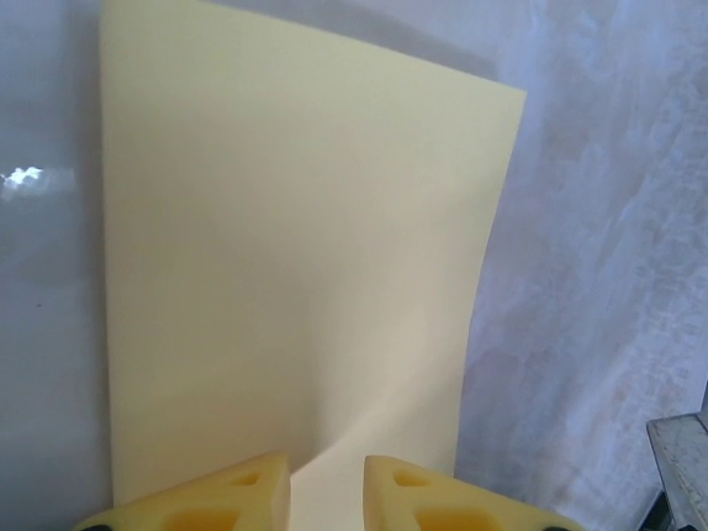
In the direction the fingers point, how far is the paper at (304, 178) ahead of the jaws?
1.3 cm
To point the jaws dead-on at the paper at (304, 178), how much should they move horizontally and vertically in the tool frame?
left by 0.4 cm and up by 5.5 cm
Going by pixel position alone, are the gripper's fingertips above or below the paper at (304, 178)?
below
